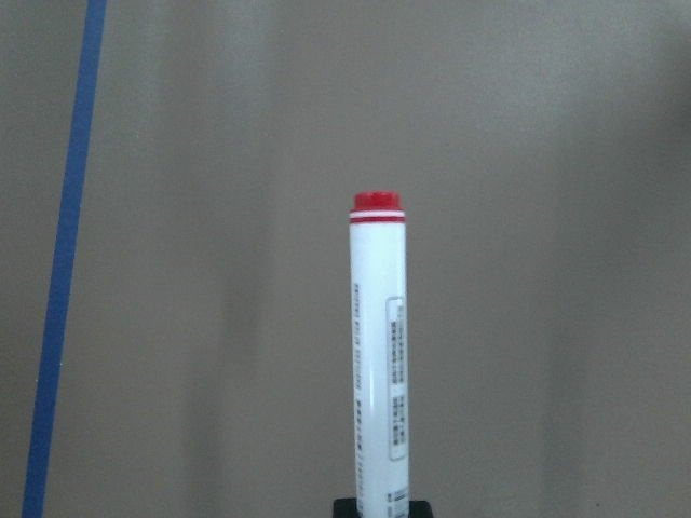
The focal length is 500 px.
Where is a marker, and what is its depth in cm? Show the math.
Location: (378, 216)
Endpoints: (353, 355), (406, 354)
Span in pixels = √((406 - 353)² + (355 - 354)²) = 53 px
Real span ≈ 1.3 cm
Depth = focal length × real span / span in pixels = 500 × 1.3 / 53 = 12.3 cm
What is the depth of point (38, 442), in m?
0.246
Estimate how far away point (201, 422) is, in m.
0.252
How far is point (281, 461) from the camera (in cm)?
25.4
